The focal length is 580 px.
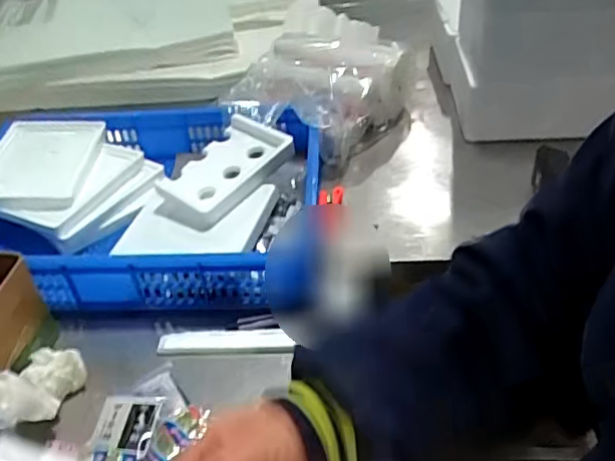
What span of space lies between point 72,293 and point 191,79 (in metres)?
0.468

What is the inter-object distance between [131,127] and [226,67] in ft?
0.817

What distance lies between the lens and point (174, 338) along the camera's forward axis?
73.6 centimetres

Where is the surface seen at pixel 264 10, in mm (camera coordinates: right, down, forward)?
(-87, -444, 1173)

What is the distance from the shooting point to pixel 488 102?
3.020 ft

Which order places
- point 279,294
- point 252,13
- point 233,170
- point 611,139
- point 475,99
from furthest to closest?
point 252,13 → point 475,99 → point 233,170 → point 279,294 → point 611,139

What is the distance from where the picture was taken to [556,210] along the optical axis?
37.1 centimetres

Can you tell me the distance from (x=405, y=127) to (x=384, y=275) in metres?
0.396

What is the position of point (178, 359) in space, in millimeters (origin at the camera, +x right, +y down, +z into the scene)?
(-162, 161, 722)

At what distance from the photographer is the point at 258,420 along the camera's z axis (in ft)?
1.132

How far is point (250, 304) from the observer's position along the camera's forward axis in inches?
31.42

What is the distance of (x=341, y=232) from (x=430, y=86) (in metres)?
0.545

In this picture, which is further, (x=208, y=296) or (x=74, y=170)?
(x=74, y=170)

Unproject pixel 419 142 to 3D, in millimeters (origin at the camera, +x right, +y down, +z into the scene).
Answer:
(198, -155, 1046)

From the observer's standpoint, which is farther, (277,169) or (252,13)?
(252,13)

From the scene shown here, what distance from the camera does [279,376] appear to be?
0.713 m

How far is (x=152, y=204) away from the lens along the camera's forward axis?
86.6 centimetres

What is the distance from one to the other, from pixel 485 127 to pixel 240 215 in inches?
16.88

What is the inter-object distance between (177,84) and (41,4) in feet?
1.769

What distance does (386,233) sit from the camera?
2.888 feet

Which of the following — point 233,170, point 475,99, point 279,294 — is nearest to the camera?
point 279,294

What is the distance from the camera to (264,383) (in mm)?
707

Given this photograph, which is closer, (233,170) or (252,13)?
(233,170)
